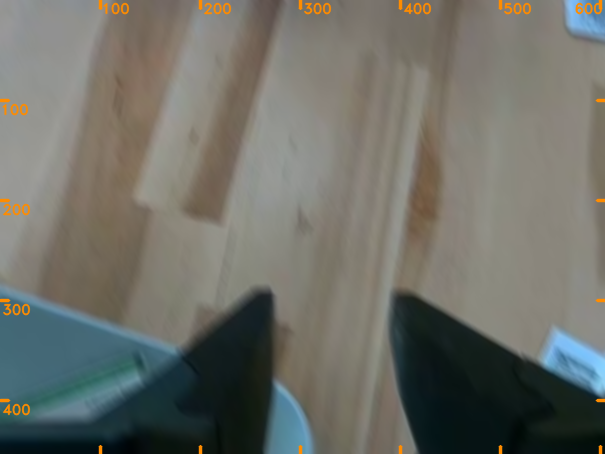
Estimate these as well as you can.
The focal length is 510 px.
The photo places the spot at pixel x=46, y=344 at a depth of twenty-two centimetres.
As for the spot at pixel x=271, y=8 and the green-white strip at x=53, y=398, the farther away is the spot at pixel x=271, y=8.
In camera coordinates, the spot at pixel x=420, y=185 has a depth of twenty-six centimetres.
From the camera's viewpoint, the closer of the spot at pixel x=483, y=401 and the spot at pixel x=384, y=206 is the spot at pixel x=483, y=401.
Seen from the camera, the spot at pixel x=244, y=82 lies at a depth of twenty-seven centimetres.
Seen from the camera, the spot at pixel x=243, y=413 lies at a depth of seven centimetres.
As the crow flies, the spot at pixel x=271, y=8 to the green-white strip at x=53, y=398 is twenty-two centimetres.
